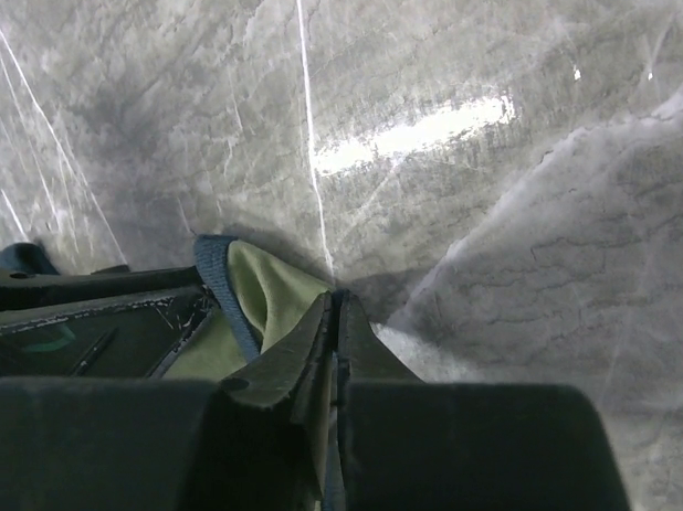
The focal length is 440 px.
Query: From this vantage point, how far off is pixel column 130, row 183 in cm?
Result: 20.4 cm from the camera.
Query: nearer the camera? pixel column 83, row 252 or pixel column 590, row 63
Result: Looks like pixel column 590, row 63.
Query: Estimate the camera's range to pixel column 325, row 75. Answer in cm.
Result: The camera is 12.9 cm from pixel column 325, row 75.
